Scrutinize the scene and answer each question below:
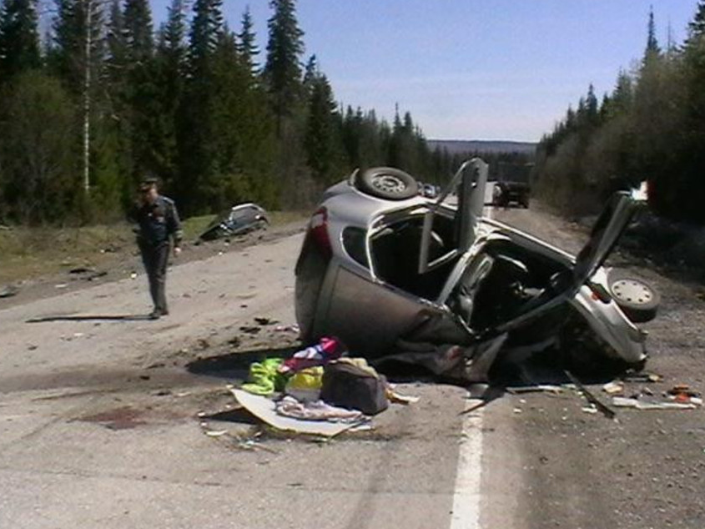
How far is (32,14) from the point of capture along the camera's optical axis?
59094 millimetres

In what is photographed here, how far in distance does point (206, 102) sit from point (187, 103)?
4.03 feet

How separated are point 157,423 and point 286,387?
1102mm

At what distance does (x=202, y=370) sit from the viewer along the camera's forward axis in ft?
36.3

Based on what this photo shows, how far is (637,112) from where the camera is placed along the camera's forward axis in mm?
58463

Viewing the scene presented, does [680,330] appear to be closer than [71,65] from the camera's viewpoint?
Yes

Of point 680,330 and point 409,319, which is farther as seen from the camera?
point 680,330

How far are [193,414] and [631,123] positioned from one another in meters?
52.9

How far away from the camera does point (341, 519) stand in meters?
6.18

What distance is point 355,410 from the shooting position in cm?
865

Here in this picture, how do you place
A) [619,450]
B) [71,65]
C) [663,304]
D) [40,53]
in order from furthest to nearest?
[40,53]
[71,65]
[663,304]
[619,450]

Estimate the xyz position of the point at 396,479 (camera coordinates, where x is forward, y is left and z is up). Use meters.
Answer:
(7.02, -0.26, -1.25)

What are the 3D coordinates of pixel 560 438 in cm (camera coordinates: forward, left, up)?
(827, -142, -119)

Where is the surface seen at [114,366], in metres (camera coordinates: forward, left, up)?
(11.34, 2.23, -0.96)

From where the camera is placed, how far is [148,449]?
7661 mm

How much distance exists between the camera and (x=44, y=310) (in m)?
16.6

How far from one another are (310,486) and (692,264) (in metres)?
24.9

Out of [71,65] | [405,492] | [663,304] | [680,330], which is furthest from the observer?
[71,65]

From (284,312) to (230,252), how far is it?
13.5 meters

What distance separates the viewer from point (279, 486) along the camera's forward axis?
6827 millimetres

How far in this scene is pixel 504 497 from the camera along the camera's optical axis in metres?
6.64

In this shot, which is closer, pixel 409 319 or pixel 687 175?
pixel 409 319

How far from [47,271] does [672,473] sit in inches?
760
